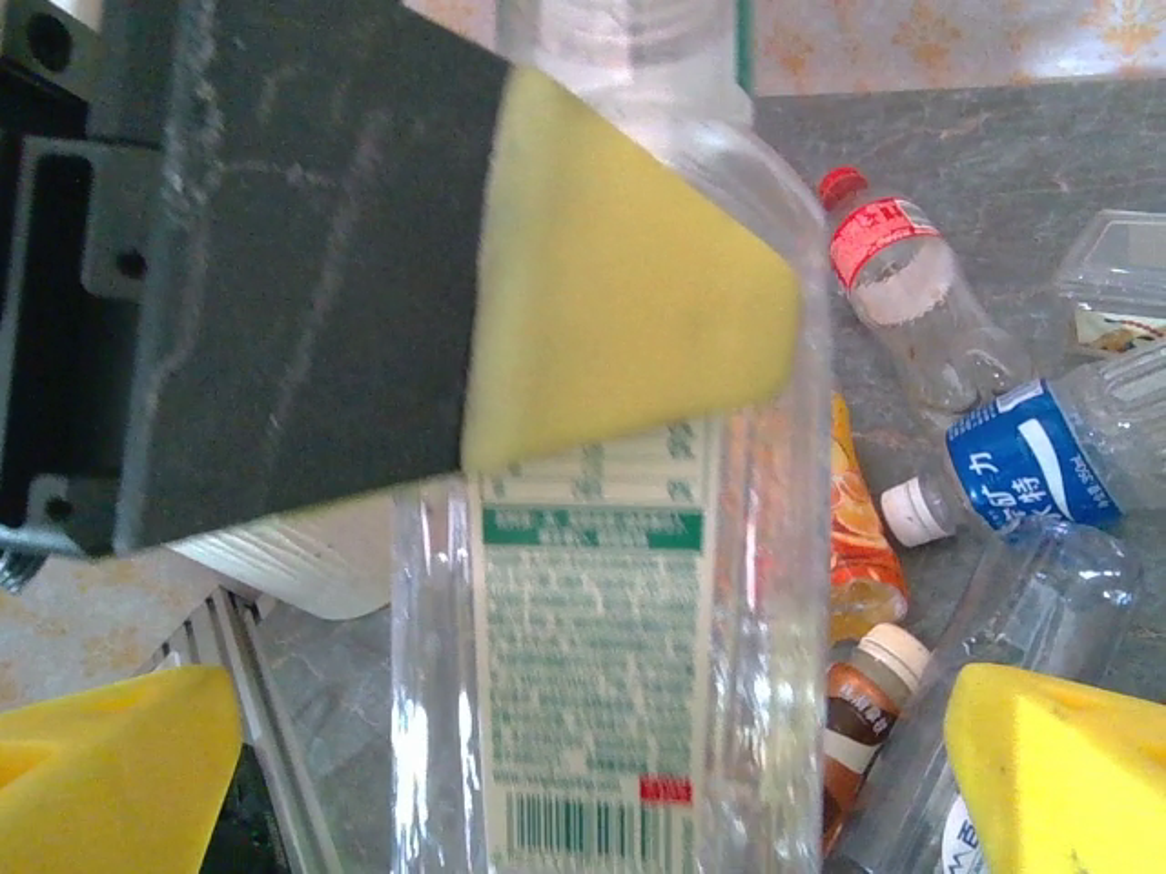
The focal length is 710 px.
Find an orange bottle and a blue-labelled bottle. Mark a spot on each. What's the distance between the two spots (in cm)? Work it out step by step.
Orange bottle: at (871, 683), depth ≈ 29.7 cm
Blue-labelled bottle: at (1070, 447), depth ≈ 28.3 cm
Offset across the image ≈ 12.5 cm
Depth offset = 29.7 - 28.3 = 1.4 cm
Distance = sqrt(offset across the image^2 + depth offset^2) = sqrt(12.5^2 + 1.4^2) = 12.6 cm
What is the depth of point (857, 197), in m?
0.499
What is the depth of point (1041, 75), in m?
0.514
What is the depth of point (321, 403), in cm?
6.4
